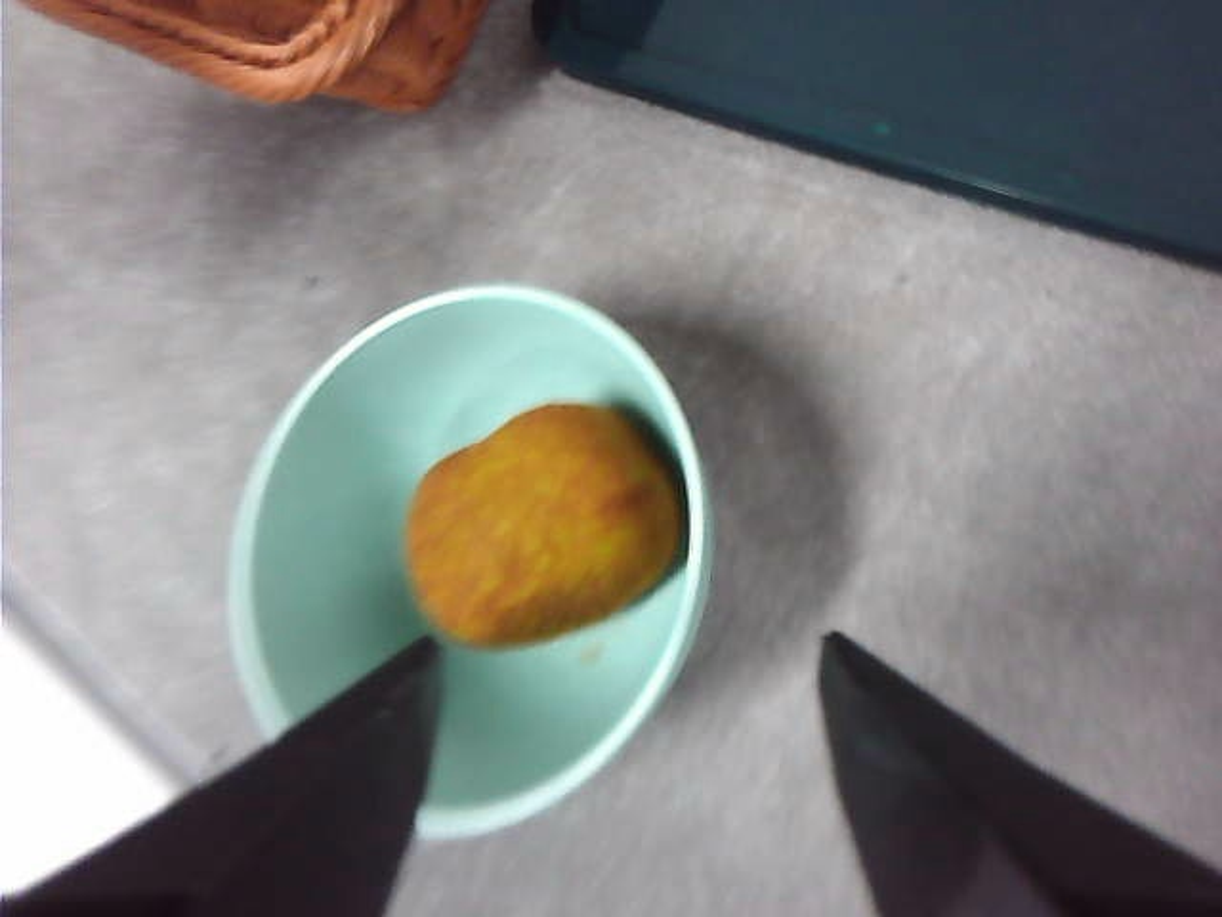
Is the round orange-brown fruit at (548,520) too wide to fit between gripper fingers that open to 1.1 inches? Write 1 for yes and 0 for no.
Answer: 1
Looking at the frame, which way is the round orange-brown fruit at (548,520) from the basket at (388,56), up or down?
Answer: Down.
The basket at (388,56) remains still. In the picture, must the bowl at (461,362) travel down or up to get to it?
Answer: Up.
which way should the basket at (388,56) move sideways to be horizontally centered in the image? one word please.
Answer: Right.
